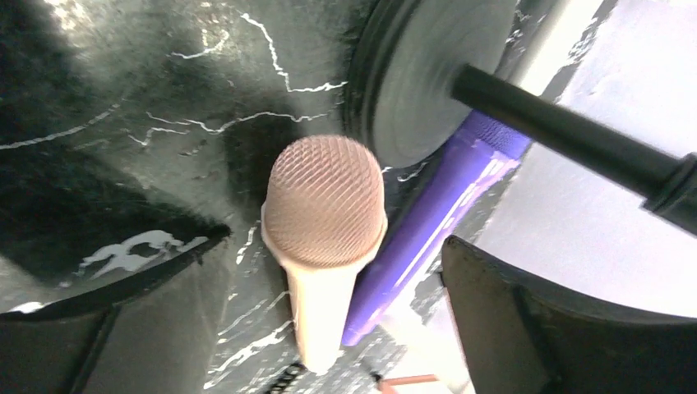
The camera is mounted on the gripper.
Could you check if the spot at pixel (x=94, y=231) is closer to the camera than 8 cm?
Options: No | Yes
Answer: No
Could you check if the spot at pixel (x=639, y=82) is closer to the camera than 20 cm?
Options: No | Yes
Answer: No
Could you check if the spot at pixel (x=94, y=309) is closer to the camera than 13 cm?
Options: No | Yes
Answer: Yes
